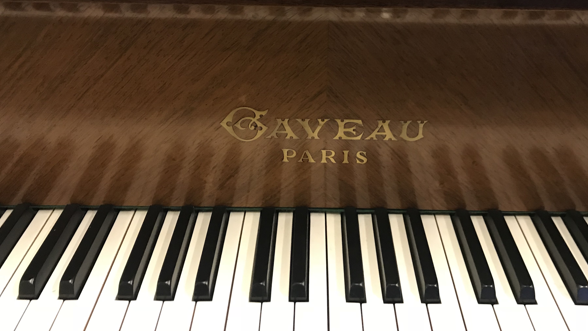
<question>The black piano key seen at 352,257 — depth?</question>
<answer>Roughly 461mm.</answer>
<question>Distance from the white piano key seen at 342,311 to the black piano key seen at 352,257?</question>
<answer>Roughly 47mm.</answer>
